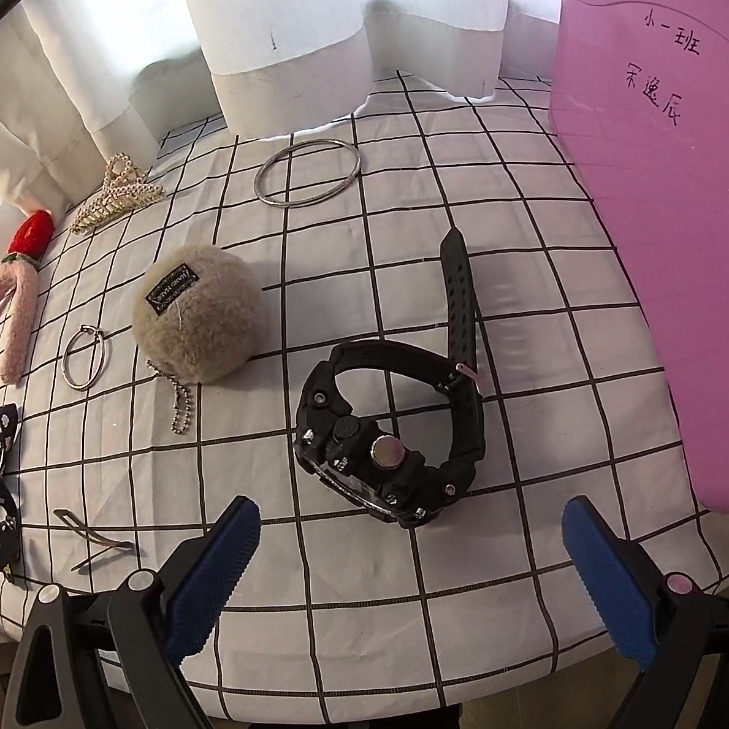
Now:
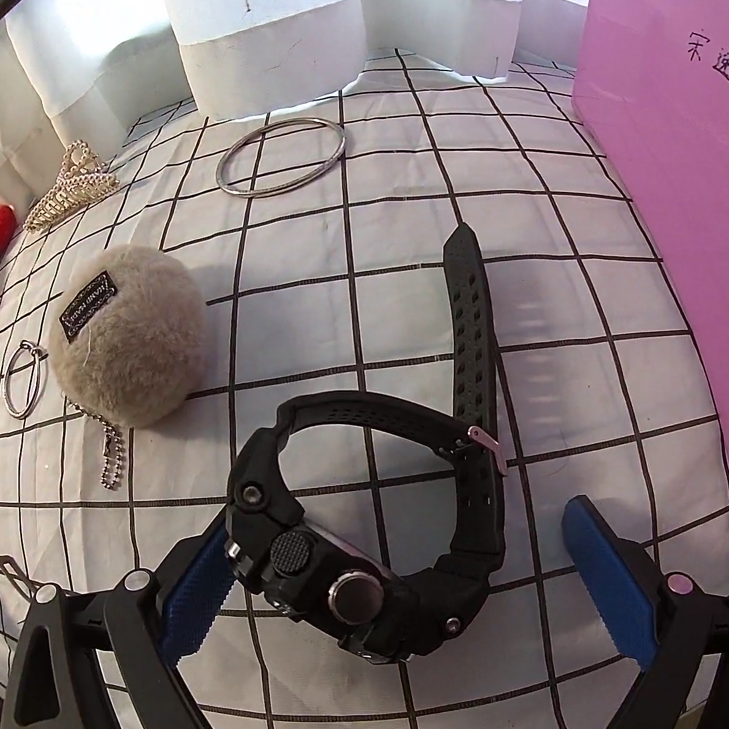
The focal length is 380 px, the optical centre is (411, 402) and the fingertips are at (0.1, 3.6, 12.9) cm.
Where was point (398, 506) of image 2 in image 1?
[411, 429]
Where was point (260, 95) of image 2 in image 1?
[286, 119]
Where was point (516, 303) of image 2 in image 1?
[494, 285]
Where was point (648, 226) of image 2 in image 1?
[607, 221]
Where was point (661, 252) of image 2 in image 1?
[616, 242]
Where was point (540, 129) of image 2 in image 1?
[520, 142]
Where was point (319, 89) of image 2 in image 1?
[335, 113]
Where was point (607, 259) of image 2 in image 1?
[569, 249]
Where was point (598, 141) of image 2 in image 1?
[569, 150]
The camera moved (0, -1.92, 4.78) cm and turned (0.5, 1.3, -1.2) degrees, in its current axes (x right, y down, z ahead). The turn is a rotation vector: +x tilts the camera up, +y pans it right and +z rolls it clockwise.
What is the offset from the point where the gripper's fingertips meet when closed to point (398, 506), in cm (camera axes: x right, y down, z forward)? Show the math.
In image 1: (411, 429)
Lens distortion: small
Without the rotation = (411, 429) rotated by (-0.5, -1.3, 1.2) degrees = (402, 432)
Parallax in y = 432 − 506 = -74 px
Pixels from centre = 432 − 402 = 30 px
Depth = (focal length × move down − pixels from centre × move ahead) / parallax = (380 × (-1.92) − 30 × 4.78) / (-74) = (-729.6 − 143.4) / (-74) = -873 / (-74) = 11.8 cm
Right of the camera = (x − centre x) × depth / focal length = (398 − 411) × 11.8 / 380 = -0.4 cm
Down from the camera = (y − centre y) × depth / focal length = (506 − 402) × 11.8 / 380 = 3.2 cm
Offset = (right, down, depth) − fingertips = (-0.4, 3.2, 11.8) − (0.1, 3.6, 12.9) = (-0.5, -0.4, -1.1) cm
Would the fingertips close on that exact spot? yes
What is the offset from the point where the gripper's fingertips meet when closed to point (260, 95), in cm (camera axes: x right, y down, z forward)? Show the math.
In image 1: (286, 119)
Lens distortion: too large to triangulate
Depth by eye ≈ 16.1 cm
Right of the camera ≈ -9.3 cm
Down from the camera ≈ -18.8 cm
Offset = (right, down, depth) − fingertips = (-9.3, -18.8, 16.1) − (0.1, 3.6, 12.9) = (-9.4, -22.4, 3.2) cm
Would the fingertips close on that exact spot? no
